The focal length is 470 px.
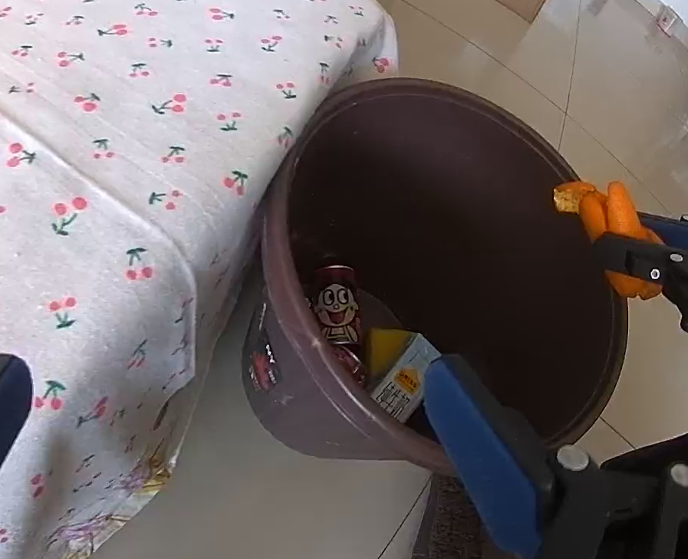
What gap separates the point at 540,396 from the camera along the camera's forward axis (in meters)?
0.337

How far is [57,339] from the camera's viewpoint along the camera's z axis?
138mm

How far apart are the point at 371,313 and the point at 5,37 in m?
0.458

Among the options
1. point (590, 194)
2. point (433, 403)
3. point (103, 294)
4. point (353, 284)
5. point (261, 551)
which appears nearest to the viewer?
point (433, 403)

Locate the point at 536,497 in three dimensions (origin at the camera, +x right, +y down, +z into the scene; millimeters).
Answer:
(35, 37, 71)

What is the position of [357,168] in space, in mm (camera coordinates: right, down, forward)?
(12, -85, 361)

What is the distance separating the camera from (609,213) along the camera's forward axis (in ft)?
0.709

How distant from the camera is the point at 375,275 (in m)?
0.526

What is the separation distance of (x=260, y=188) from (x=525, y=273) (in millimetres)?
276

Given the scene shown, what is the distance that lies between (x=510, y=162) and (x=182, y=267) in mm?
280

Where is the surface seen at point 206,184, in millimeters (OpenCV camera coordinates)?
(-56, -39, 185)

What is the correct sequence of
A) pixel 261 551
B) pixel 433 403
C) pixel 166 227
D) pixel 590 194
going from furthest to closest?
pixel 261 551, pixel 590 194, pixel 166 227, pixel 433 403

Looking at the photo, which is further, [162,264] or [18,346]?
[162,264]

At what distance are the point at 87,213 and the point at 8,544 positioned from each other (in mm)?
138

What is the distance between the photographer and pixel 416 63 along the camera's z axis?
31.38 inches

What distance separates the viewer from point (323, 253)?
49.3cm

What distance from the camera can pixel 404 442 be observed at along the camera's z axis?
20.3cm

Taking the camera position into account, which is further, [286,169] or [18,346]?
[286,169]

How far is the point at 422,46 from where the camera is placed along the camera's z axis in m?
0.830

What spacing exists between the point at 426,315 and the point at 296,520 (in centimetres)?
25.7

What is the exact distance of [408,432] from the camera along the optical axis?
0.205 metres

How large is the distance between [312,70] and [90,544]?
1.117ft
